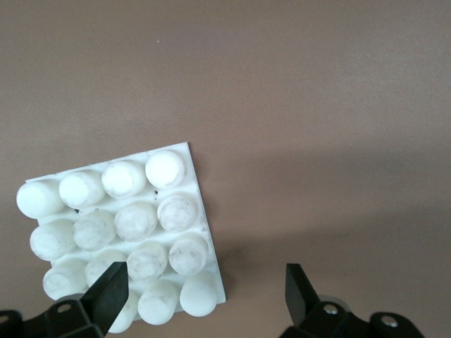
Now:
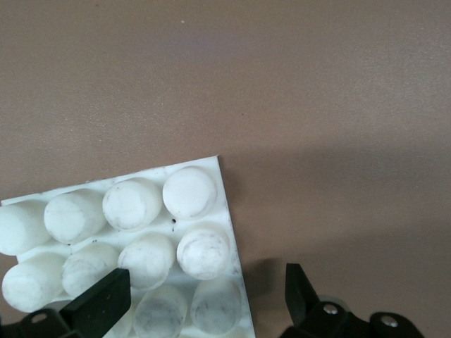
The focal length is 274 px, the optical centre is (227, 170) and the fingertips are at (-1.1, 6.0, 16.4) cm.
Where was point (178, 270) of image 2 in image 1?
[159, 228]
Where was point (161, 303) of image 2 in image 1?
[147, 251]
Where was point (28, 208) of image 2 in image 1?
[47, 183]
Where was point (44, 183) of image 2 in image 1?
[57, 166]
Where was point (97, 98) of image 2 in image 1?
[96, 100]
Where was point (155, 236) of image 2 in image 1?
[141, 203]
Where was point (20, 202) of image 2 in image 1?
[40, 180]
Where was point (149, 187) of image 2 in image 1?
[135, 166]
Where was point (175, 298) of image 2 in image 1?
[157, 248]
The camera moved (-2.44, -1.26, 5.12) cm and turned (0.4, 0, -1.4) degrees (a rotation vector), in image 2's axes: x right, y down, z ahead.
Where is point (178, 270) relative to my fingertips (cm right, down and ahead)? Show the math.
Same point in image 1: (159, 228)
Lens distortion: small
Without the rotation = (159, 228) rotated by (-0.4, 0, 1.4) degrees = (157, 228)
Shift in y = 228 - 270 = -42 px
Pixels from centre = 228 - 170 = 58 px
Depth = (focal length × move down - pixels from centre × move ahead) / shift = (274 × (-1.26) - 58 × 5.12) / (-42) = (-345.24 - 296.96) / (-42) = -642.2 / (-42) = 15.3 cm
Right of the camera = (x - centre x) × depth / focal length = (178 - 227) × 15.3 / 274 = -2.7 cm
Down from the camera = (y - centre y) × depth / focal length = (270 - 170) × 15.3 / 274 = 5.6 cm
Offset = (right, down, depth) - fingertips = (-2.7, 5.6, 15.3) - (-1.1, 6.0, 16.4) = (-1.6, -0.4, -1.1) cm
Between the fingers? yes
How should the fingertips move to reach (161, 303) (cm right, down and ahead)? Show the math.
Same point in image 1: (147, 251)
Lens distortion: small
Without the rotation = (147, 251) rotated by (-0.4, 0, 1.4) degrees = (145, 251)
Shift in y = 251 - 303 = -52 px
Pixels from centre = 251 - 170 = 81 px
Depth = (focal length × move down - pixels from centre × move ahead) / shift = (274 × (-1.26) - 81 × 5.12) / (-52) = (-345.24 - 414.72) / (-52) = -759.96 / (-52) = 14.6 cm
Right of the camera = (x - centre x) × depth / focal length = (161 - 227) × 14.6 / 274 = -3.5 cm
Down from the camera = (y - centre y) × depth / focal length = (303 - 170) × 14.6 / 274 = 7.1 cm
Offset = (right, down, depth) - fingertips = (-3.5, 7.1, 14.6) - (-1.1, 6.0, 16.4) = (-2.4, 1.1, -1.8) cm
Between the fingers? maybe
